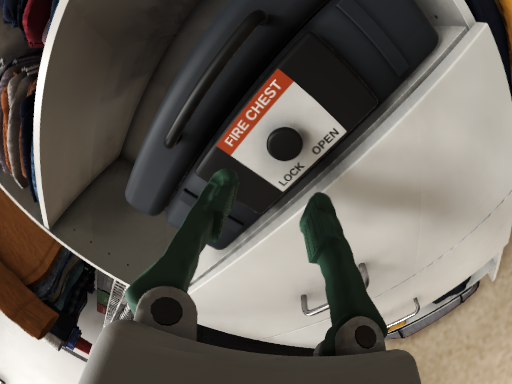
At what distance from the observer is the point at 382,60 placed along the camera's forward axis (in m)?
0.123

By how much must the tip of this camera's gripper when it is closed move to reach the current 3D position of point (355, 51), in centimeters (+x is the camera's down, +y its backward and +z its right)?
(-11.3, 1.3, 6.6)

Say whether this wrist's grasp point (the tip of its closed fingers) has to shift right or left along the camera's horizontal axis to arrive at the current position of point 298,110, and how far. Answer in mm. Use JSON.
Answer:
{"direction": "right", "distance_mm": 21}

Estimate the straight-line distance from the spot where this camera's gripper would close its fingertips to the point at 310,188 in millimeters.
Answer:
68

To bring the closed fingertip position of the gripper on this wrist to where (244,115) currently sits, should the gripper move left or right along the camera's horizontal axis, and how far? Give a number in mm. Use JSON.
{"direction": "left", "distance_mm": 18}

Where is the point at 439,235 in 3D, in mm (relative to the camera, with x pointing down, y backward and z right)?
(57, -197, 240)

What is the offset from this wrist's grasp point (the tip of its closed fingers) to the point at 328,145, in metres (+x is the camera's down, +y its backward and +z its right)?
(-0.043, -0.020, 0.047)

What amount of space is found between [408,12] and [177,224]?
1.057ft

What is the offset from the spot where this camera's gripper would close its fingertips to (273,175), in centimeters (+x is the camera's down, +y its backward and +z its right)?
(-2.0, -3.9, 0.5)

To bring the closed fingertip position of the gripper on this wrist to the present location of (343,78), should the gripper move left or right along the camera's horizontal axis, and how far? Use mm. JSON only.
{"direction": "right", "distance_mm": 52}

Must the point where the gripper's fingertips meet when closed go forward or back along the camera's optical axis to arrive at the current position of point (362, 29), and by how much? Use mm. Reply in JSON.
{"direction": "back", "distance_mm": 27}

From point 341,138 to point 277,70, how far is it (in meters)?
0.071

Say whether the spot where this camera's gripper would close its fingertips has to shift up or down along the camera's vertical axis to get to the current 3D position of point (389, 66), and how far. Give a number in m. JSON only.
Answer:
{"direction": "up", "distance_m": 0.108}

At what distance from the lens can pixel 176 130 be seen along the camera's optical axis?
141mm

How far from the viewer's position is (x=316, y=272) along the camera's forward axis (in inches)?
9.37

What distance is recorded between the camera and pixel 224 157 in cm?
16.7

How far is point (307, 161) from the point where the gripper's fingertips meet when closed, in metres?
0.053

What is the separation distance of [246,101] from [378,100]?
0.360 feet

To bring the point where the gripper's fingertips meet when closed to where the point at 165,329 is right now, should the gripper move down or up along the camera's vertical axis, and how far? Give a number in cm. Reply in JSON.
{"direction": "down", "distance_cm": 3.0}

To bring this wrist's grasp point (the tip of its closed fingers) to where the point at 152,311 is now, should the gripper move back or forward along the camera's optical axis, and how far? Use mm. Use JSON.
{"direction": "back", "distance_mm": 89}
